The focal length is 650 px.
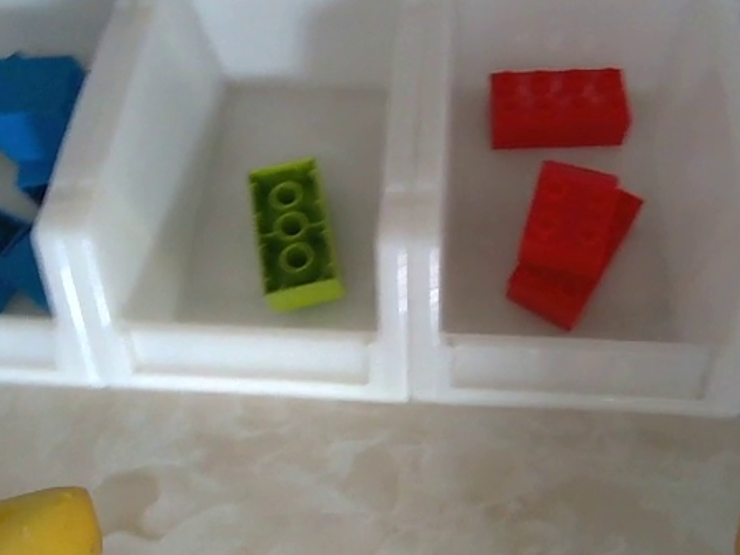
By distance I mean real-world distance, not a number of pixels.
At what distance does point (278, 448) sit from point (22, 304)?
138 millimetres

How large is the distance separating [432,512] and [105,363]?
0.454 ft

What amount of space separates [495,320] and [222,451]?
0.127 m

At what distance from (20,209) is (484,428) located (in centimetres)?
25.0

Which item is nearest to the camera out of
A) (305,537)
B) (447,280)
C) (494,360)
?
(494,360)

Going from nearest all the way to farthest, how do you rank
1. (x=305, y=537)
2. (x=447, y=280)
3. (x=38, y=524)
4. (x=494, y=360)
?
(x=38, y=524) → (x=494, y=360) → (x=305, y=537) → (x=447, y=280)

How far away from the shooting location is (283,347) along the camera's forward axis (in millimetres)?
243

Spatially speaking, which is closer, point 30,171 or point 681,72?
point 681,72

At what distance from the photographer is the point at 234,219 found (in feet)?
1.038

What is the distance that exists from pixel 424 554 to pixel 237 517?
7.5 centimetres

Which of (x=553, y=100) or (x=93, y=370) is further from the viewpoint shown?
(x=553, y=100)

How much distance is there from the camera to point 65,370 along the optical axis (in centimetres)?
26.0

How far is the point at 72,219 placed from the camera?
0.235 metres

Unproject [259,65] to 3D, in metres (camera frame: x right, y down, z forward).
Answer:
(-0.055, -0.107, 0.331)

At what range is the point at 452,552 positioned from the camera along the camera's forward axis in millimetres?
245

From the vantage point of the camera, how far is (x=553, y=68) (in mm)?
308

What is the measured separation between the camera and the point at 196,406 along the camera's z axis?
0.927 ft

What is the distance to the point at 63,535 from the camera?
0.088 m

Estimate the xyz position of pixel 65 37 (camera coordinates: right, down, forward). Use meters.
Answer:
(-0.149, -0.118, 0.328)

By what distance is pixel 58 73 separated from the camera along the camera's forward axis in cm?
28.4

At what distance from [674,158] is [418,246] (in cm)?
14.6

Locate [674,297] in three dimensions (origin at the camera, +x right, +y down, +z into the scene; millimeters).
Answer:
(131, 9, 271)

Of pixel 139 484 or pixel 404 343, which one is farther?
pixel 139 484
